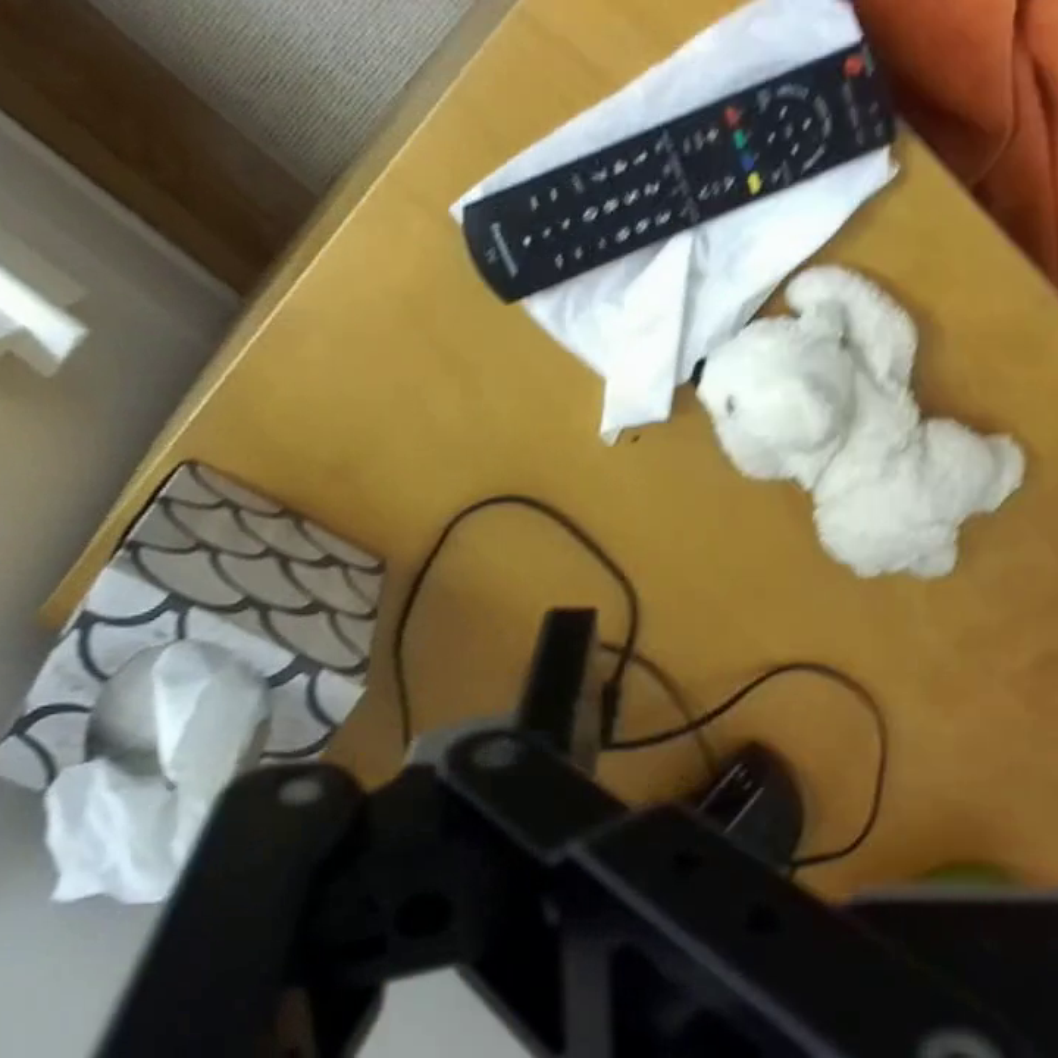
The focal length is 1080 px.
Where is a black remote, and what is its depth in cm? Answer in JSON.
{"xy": [792, 127], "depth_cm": 50.4}
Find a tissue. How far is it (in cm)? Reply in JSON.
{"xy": [178, 717], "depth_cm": 41.1}
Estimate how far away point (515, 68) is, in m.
0.496
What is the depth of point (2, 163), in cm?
104.9
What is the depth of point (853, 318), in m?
0.538
